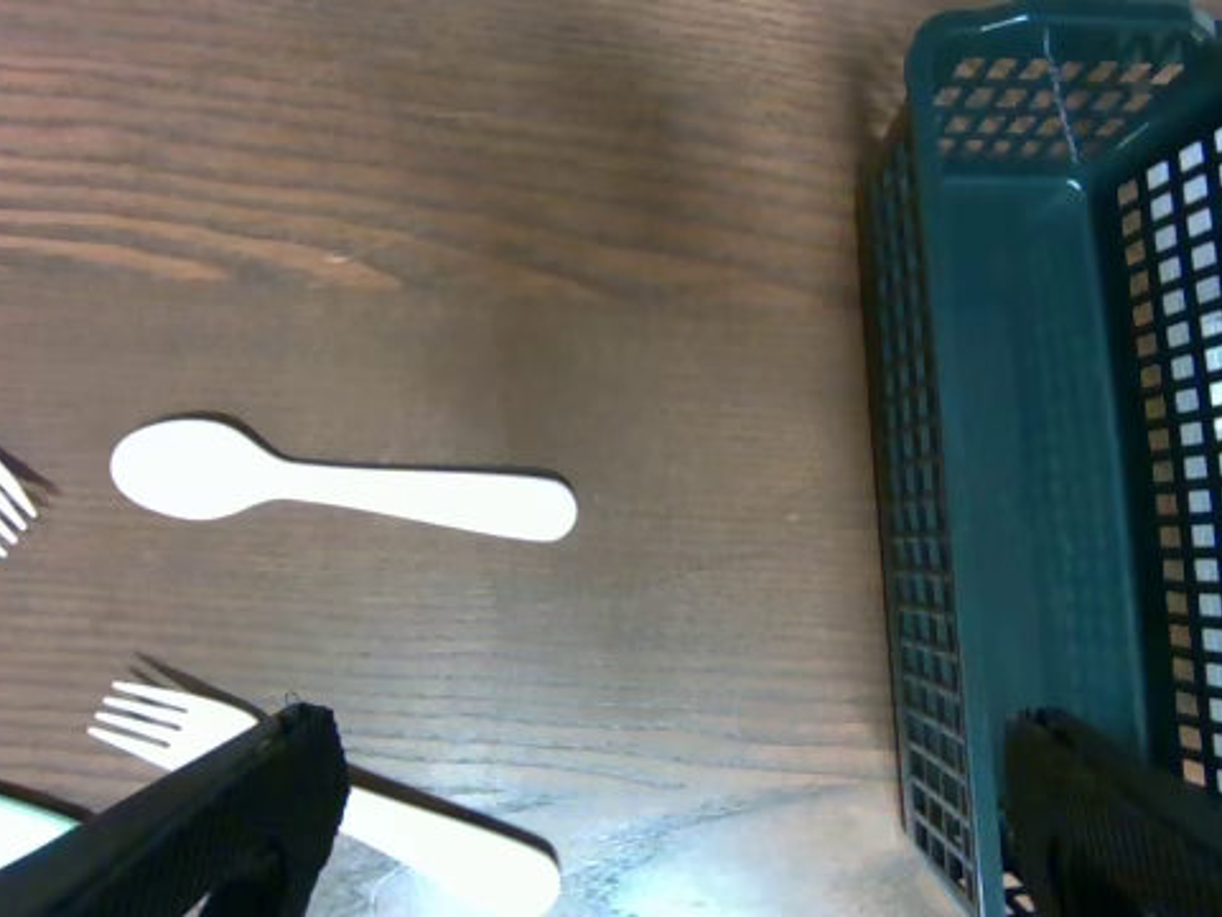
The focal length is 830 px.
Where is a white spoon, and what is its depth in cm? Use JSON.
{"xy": [192, 469], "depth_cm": 28.7}
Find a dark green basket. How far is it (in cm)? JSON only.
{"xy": [1113, 518], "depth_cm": 32.8}
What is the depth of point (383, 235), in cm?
30.6
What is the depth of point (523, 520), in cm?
30.1
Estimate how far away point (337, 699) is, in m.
0.286
